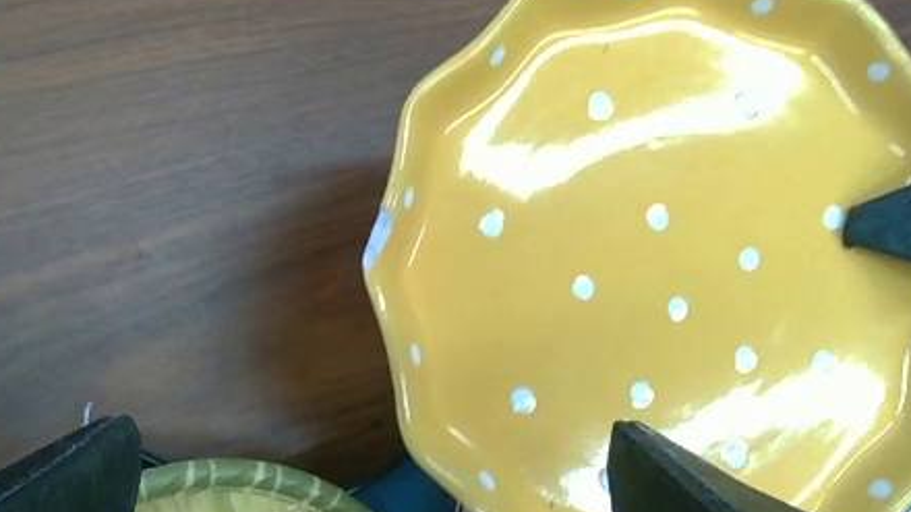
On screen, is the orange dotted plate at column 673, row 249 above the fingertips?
yes

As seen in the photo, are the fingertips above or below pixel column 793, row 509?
above

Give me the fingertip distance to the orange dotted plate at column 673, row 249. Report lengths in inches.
5.5 in

